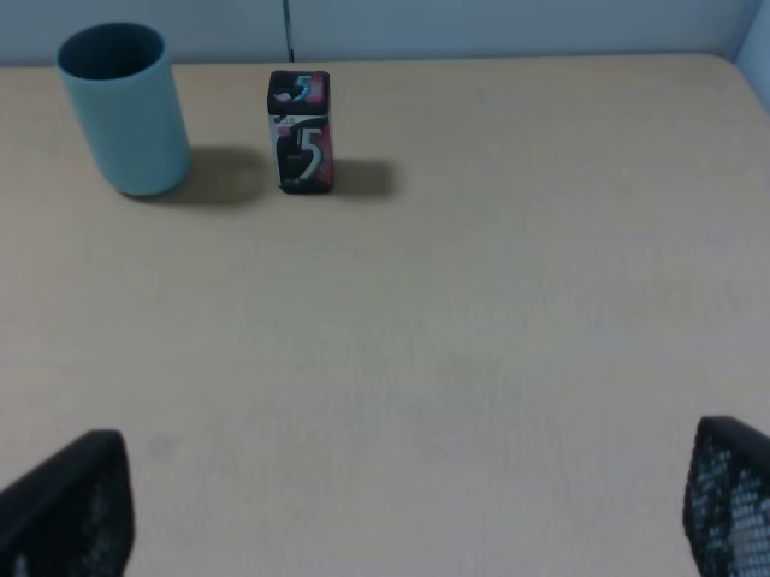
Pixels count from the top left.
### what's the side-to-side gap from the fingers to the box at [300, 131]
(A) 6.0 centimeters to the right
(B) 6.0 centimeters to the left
B

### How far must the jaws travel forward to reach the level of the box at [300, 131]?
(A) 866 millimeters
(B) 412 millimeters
B

